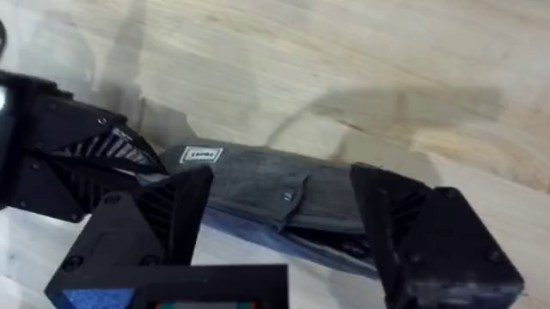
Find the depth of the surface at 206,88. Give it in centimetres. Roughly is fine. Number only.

33

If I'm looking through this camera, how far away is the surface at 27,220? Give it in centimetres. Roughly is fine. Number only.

38

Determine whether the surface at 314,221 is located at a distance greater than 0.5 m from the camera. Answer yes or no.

no

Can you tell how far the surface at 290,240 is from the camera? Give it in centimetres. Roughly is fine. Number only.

23

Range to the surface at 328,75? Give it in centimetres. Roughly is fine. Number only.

30

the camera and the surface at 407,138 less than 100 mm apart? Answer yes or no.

no

